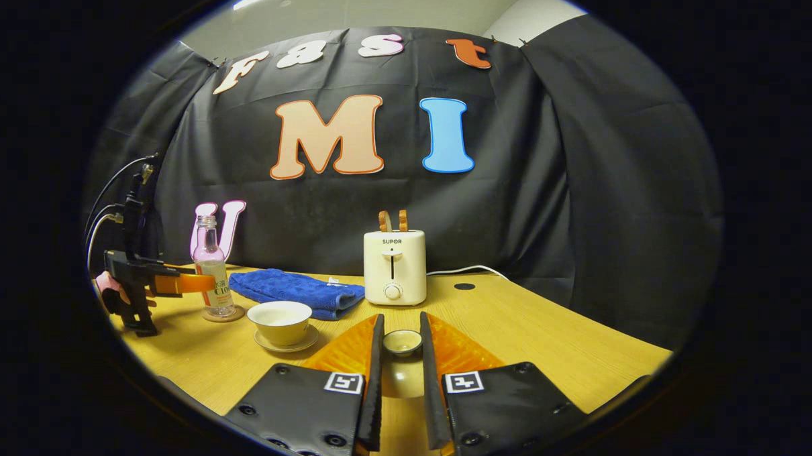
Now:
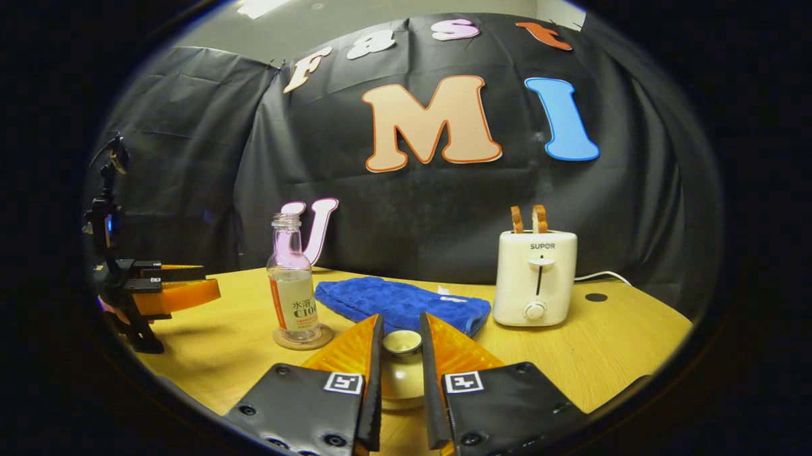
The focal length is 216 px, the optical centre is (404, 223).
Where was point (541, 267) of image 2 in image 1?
[392, 257]
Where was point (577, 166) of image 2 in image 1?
[451, 177]
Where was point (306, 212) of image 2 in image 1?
[218, 212]
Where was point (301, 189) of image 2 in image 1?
[214, 191]
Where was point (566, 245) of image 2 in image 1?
[412, 240]
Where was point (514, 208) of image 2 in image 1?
[381, 213]
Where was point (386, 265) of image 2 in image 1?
[286, 259]
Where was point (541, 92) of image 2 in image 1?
[431, 111]
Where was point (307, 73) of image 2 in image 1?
[238, 76]
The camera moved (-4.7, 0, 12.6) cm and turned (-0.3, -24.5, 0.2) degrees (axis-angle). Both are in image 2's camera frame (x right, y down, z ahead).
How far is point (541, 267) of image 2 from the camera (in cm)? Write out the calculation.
In image 1: (392, 257)
Lens distortion: too large to triangulate
Depth by eye ≈ 26.4 cm
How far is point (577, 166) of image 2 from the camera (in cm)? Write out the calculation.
In image 1: (451, 177)
Lens distortion: too large to triangulate
Depth by eye ≈ 41.9 cm
